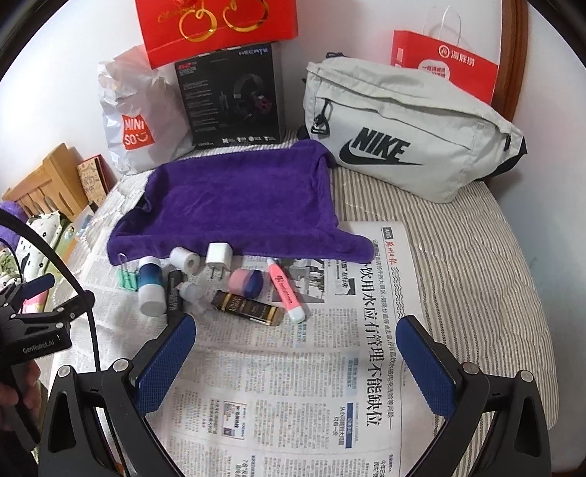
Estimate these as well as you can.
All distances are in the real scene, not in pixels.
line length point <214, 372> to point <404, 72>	19.7 inches
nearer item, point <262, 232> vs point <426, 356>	point <426, 356>
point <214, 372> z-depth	8.0 inches
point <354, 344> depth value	8.5 inches
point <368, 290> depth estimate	10.1 inches
